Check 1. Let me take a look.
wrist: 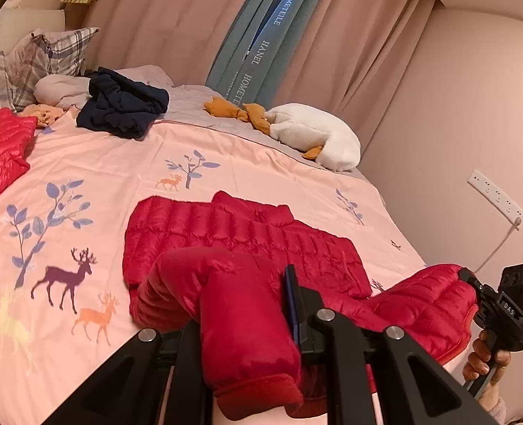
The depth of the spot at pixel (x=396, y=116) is 137.6 cm.
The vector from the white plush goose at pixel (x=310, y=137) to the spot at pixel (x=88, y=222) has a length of 86.8 cm.
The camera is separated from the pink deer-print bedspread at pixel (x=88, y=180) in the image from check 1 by 38.5 cm.
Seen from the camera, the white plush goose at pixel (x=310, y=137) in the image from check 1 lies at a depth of 92.7 cm.
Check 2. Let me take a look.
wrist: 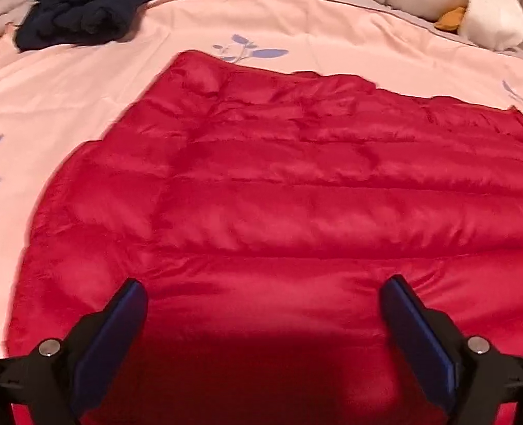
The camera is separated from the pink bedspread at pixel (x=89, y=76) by 34.8 cm.
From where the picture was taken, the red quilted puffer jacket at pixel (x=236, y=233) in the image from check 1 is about 34.3 cm away.
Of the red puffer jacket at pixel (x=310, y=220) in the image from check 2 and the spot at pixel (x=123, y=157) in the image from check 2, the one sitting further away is the spot at pixel (x=123, y=157) in the image from check 2.
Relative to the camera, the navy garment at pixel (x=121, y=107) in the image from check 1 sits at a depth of 54.0 cm.
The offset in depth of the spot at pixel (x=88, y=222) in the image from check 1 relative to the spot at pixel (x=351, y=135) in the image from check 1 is -65.8 cm.
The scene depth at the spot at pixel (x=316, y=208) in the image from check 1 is 70.3 cm.
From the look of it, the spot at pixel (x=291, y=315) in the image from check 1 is 8.3 cm from the camera.
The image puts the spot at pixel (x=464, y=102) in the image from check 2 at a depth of 24.5 cm.
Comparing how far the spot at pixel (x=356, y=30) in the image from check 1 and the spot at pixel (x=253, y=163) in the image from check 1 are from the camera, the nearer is the spot at pixel (x=253, y=163) in the image from check 1.
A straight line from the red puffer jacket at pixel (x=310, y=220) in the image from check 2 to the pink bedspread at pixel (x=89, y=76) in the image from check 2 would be 38.3 cm long.
